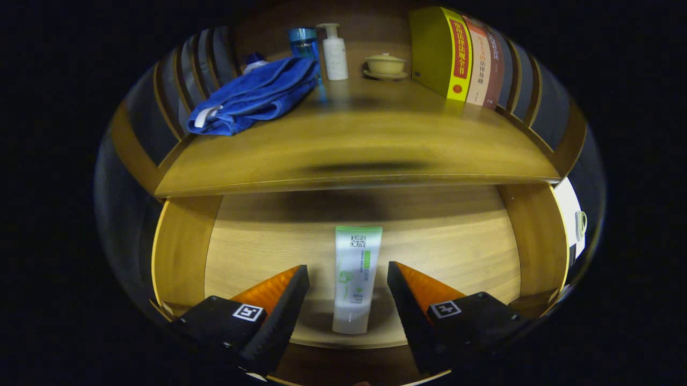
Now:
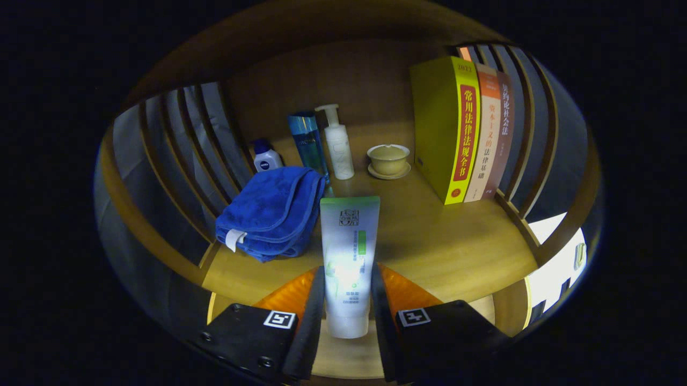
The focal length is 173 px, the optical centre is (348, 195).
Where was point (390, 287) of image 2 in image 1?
on the gripper
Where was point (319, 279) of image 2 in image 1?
on the gripper
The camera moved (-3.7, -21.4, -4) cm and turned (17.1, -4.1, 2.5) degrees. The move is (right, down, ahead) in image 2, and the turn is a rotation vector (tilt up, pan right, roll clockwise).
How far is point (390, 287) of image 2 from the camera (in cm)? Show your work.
In image 1: it moves with the camera, so can't triangulate
Estimated depth: about 9.7 cm
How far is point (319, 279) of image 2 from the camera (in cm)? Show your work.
In image 1: it moves with the camera, so can't triangulate
Estimated depth: about 11.7 cm
